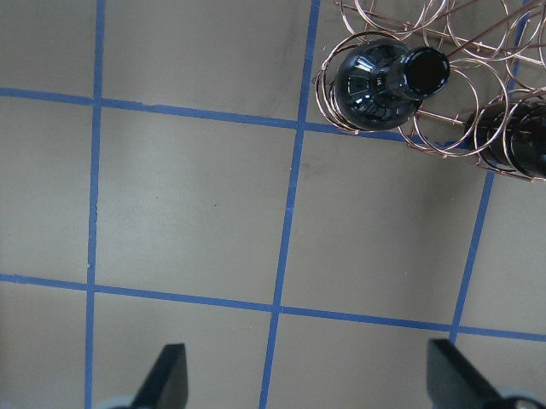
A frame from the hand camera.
Estimate the camera's range to the point at (49,363). Measure in cm.
The estimated depth of the point at (49,363) from the camera is 54.0 cm.
camera to the point at (308,254) distance pls
Measure in cm.
The point at (308,254) sits 50.4 cm from the camera.
Pick the farther one: the point at (430,178) or the point at (504,141).
Of the pair the point at (430,178) and the point at (504,141), the one farther out is the point at (430,178).
